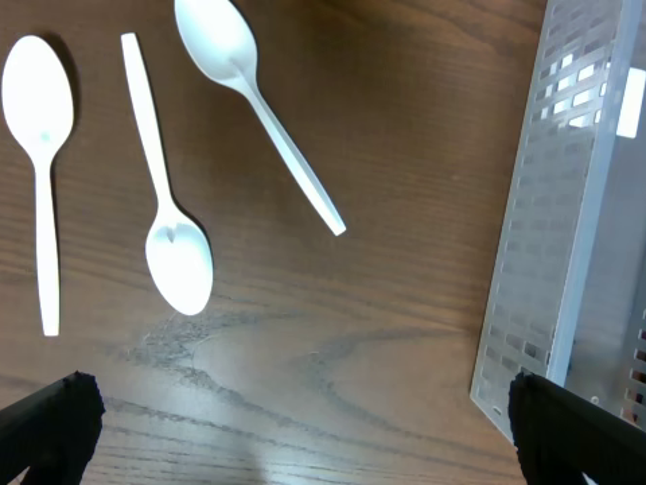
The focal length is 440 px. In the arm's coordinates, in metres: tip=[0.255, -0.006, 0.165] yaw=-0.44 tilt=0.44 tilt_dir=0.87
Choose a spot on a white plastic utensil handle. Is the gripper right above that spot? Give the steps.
White plastic utensil handle: at (47, 241)
Where the gripper would land: (265, 289)
Error right in the picture ≈ -0.127 m
Error up in the picture ≈ 0.029 m
Picture right, in the arm's axes = (cos(yaw), sin(yaw)) = (cos(-0.44), sin(-0.44)) = (0.905, -0.426)
Picture up, in the arm's axes = (-sin(yaw), cos(yaw)) = (0.426, 0.905)
Move = error right × picture right + error up × picture up = -0.127 × (0.905, -0.426) + 0.029 × (0.426, 0.905) = (-0.103, 0.080) m
Target = tip + move = (0.255, -0.006) + (-0.103, 0.080) = (0.152, 0.074) m
Length of the move = √((-0.103)² + 0.080²) = 0.130 m
Lined up (within 0.02 m)? 0.130 ≥ 0.02, so no
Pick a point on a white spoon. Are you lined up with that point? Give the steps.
White spoon: at (211, 26)
Where the gripper would land: (265, 289)
Error right in the picture ≈ -0.033 m
Error up in the picture ≈ 0.155 m
Picture right, in the arm's axes = (cos(yaw), sin(yaw)) = (cos(-0.44), sin(-0.44)) = (0.905, -0.426)
Picture up, in the arm's axes = (-sin(yaw), cos(yaw)) = (0.426, 0.905)
Move = error right × picture right + error up × picture up = -0.033 × (0.905, -0.426) + 0.155 × (0.426, 0.905) = (0.036, 0.154) m
Target = tip + move = (0.255, -0.006) + (0.036, 0.154) = (0.291, 0.148) m
Length of the move = √(0.036² + 0.154²) = 0.158 m
Lined up (within 0.02 m)? 0.158 ≥ 0.02, so no
